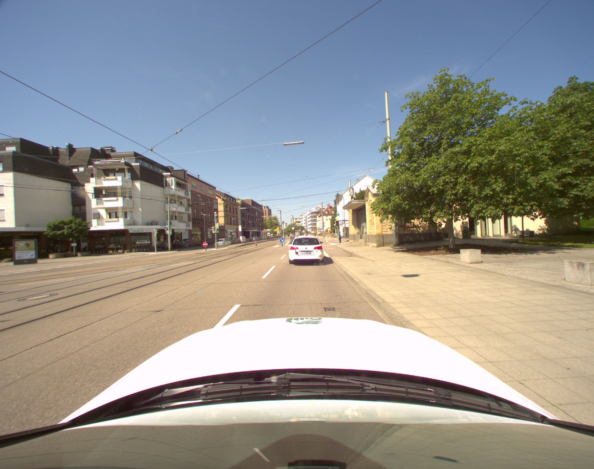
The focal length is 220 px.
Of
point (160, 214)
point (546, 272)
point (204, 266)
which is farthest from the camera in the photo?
point (160, 214)

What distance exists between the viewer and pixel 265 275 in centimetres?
841

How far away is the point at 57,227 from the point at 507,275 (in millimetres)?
39087

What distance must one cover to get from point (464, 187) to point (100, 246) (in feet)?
136

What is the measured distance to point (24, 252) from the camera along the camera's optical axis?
20968 millimetres

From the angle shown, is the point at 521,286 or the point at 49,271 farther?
the point at 49,271

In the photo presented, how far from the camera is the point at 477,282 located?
5.65 meters

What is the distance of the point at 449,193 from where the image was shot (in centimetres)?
1073

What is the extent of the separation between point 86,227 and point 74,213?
6857 millimetres

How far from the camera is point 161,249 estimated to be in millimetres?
34749

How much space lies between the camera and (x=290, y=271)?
9022 mm

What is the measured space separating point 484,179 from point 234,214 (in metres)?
68.6

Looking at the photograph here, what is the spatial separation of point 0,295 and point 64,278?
10.6 ft

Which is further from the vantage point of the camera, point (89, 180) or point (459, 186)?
point (89, 180)

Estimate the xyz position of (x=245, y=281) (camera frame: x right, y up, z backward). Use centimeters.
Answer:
(-187, -158, -744)

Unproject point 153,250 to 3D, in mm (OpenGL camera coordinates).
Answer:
(-22012, -2486, -33128)

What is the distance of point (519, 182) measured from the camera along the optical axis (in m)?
9.14

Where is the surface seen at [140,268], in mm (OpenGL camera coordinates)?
(-9446, -2022, -13029)

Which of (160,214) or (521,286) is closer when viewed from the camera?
(521,286)

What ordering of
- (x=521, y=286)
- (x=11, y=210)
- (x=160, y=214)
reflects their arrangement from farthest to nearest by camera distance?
(x=160, y=214) > (x=11, y=210) > (x=521, y=286)

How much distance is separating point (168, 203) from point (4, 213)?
16445 millimetres

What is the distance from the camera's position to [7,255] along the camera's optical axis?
84.2 ft

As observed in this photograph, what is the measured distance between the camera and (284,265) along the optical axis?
35.8ft
